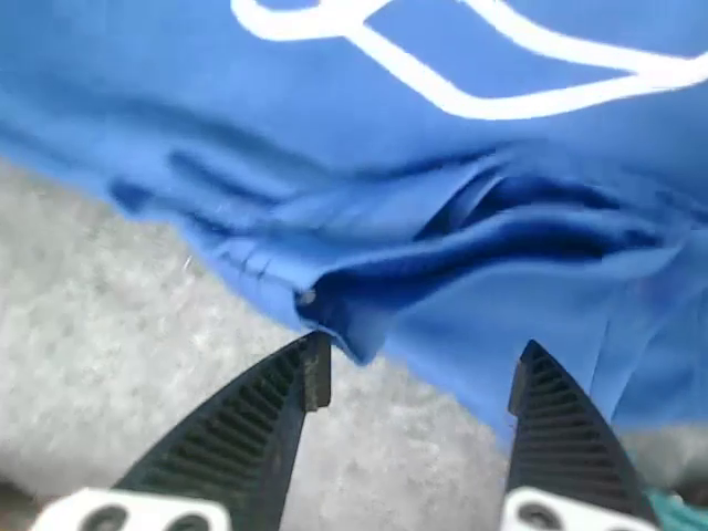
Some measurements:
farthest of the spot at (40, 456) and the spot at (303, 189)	spot at (40, 456)
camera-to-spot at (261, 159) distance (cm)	15
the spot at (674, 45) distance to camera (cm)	13
